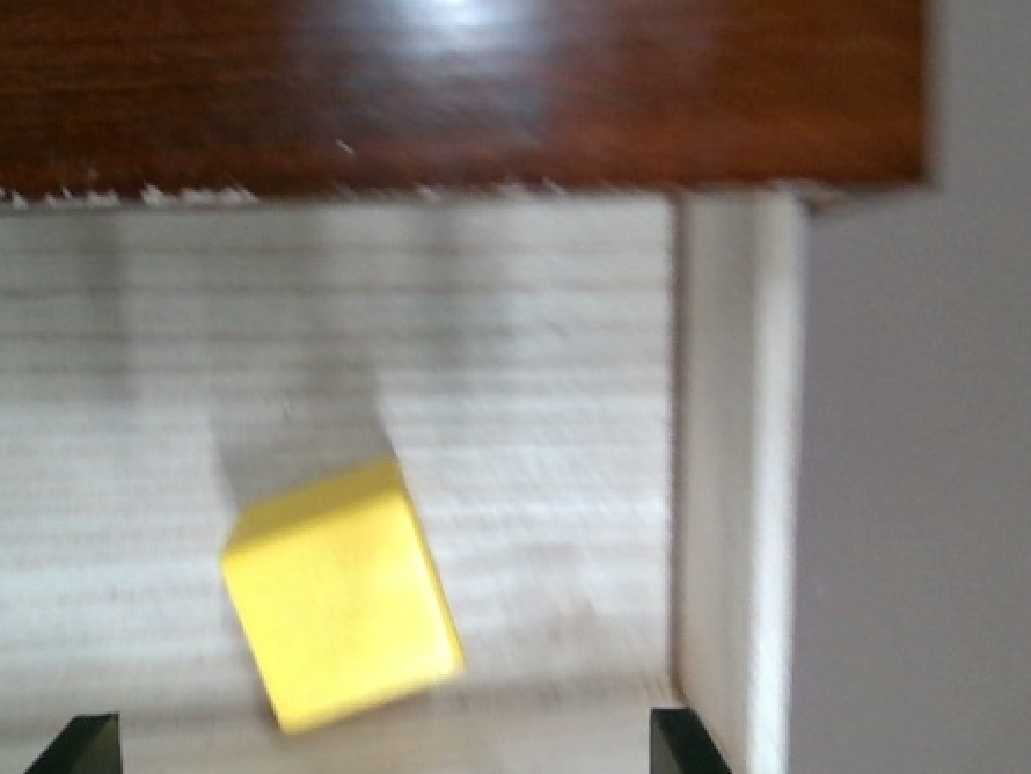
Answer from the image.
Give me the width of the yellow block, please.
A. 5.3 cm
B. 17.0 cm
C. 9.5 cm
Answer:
A.
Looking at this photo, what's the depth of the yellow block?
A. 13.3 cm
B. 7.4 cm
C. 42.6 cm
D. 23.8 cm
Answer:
D.
